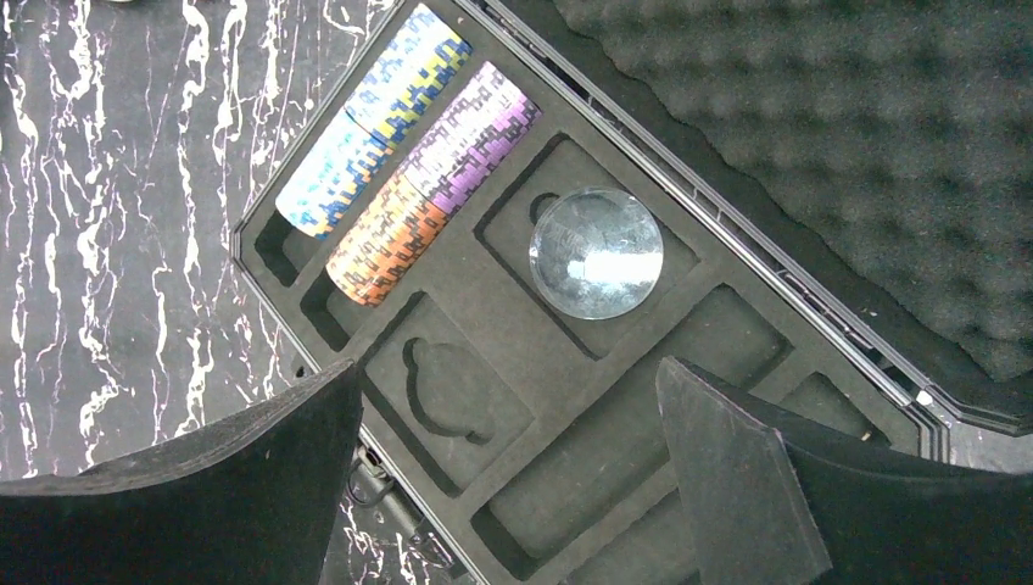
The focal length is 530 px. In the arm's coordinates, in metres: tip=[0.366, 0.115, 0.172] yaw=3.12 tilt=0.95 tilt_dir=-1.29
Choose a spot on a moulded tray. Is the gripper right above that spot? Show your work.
Moulded tray: at (514, 432)
Where the gripper would land: (599, 340)
Gap right in the picture ≈ -0.044 m
Gap up in the picture ≈ -0.048 m
Picture right, in the arm's axes = (cos(yaw), sin(yaw)) = (cos(3.12), sin(3.12)) = (-1.000, 0.022)
Picture up, in the arm's axes = (-sin(yaw), cos(yaw)) = (-0.022, -1.000)
Move = gap right × picture right + gap up × picture up = -0.044 × (-1.000, 0.022) + (-0.048) × (-0.022, -1.000) = (0.045, 0.047) m
Goal = tip + move = (0.366, 0.115) + (0.045, 0.047) = (0.411, 0.162) m
Distance to move = √(0.045² + 0.047²) = 0.065 m
Lined up (within 0.02 m)? 0.065 ≥ 0.02, so no
